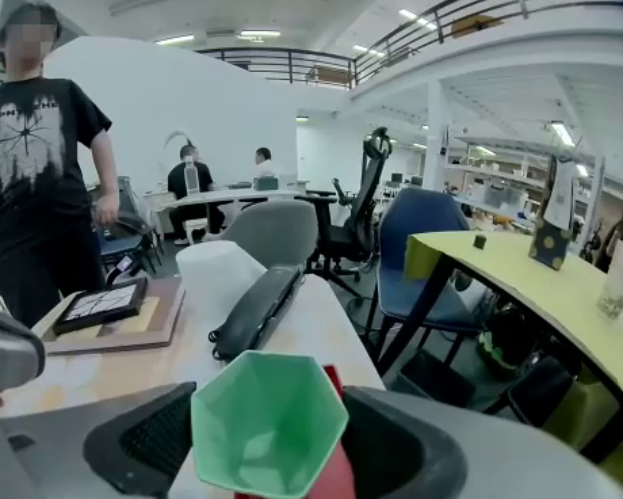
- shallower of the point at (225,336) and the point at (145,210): The point at (225,336)
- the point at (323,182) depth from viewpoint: 5.22 meters
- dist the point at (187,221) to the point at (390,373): 2.26 meters
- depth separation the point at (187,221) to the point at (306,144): 2.77 meters
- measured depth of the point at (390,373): 0.64 meters
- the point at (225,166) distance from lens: 2.53 meters
